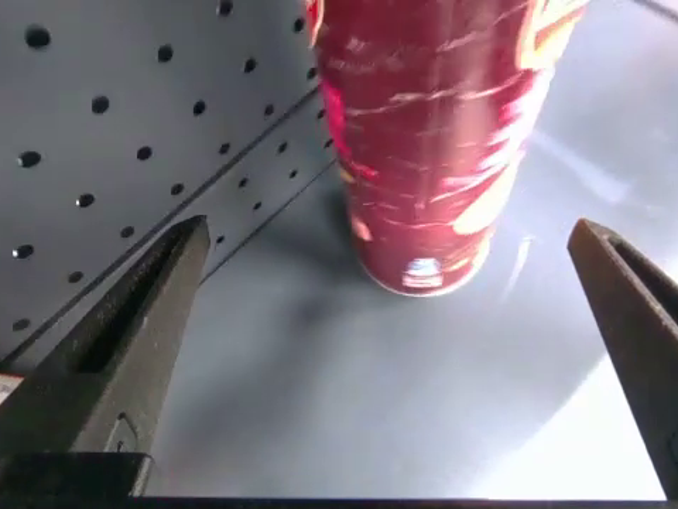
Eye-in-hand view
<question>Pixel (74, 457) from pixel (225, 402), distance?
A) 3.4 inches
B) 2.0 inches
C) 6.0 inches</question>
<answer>C) 6.0 inches</answer>
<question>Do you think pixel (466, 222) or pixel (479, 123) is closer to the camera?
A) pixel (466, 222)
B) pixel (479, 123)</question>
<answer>B) pixel (479, 123)</answer>
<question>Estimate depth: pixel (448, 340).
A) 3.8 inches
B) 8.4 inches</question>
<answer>B) 8.4 inches</answer>
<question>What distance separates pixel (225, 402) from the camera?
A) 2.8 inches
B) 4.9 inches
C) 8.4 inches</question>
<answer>C) 8.4 inches</answer>
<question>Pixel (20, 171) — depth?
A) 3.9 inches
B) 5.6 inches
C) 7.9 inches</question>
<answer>B) 5.6 inches</answer>
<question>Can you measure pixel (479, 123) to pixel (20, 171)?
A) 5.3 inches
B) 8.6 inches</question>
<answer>A) 5.3 inches</answer>
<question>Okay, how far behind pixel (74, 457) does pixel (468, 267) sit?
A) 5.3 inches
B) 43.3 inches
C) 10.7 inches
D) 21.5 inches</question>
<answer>A) 5.3 inches</answer>
